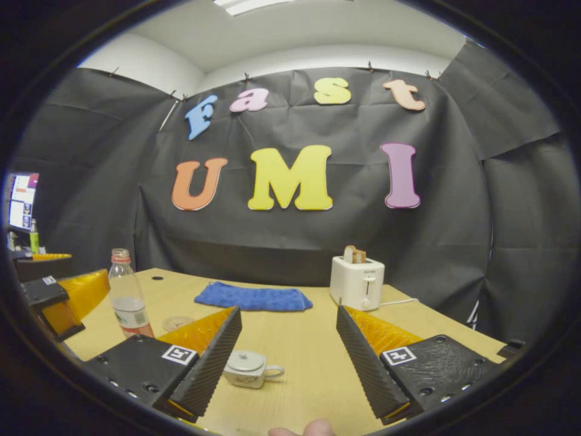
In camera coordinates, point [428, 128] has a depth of 25 inches.
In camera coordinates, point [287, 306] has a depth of 20 inches.
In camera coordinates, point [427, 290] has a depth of 24 inches.
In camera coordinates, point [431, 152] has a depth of 25 inches.
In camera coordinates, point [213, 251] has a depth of 32 inches.
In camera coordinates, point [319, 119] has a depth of 32 inches.
